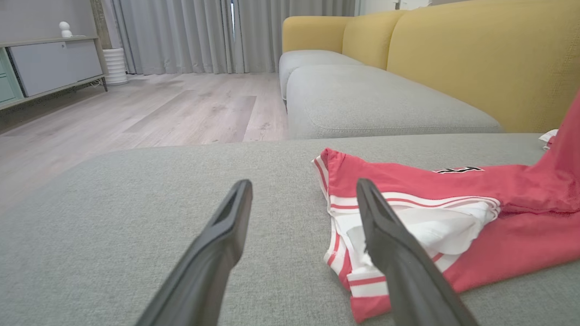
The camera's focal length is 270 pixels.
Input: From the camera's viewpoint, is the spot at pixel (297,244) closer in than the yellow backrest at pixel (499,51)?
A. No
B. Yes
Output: B.
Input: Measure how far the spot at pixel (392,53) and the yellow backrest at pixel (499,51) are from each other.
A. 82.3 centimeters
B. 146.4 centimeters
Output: A.
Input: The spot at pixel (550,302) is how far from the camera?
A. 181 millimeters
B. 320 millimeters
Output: A.
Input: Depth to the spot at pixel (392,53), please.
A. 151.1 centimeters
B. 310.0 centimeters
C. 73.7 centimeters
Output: A.
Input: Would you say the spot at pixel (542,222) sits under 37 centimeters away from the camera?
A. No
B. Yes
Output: B.
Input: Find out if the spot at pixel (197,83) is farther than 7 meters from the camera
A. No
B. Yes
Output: A.
